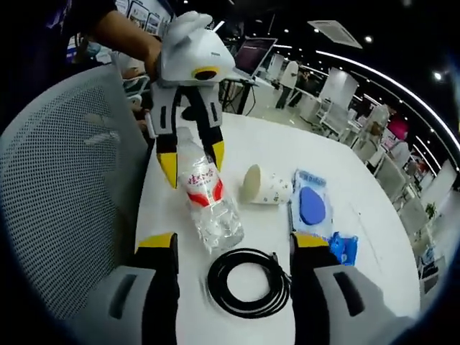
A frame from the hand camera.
Would the bottle located at [213, 210] need a longer hook than the paper cup to pull it in to the camera?
=> no
If a cord tied at the lens exactly reached the bottle located at [213, 210], would it be too short for the paper cup?
=> yes
